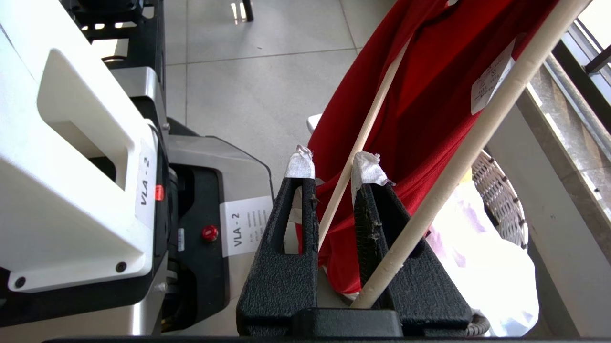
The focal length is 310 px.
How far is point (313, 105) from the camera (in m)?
1.025
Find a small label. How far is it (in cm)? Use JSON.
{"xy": [245, 213], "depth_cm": 58.1}
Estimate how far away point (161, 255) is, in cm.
37.0
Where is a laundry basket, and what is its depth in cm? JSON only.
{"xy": [493, 185], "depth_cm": 54.7}
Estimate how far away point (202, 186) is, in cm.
61.3
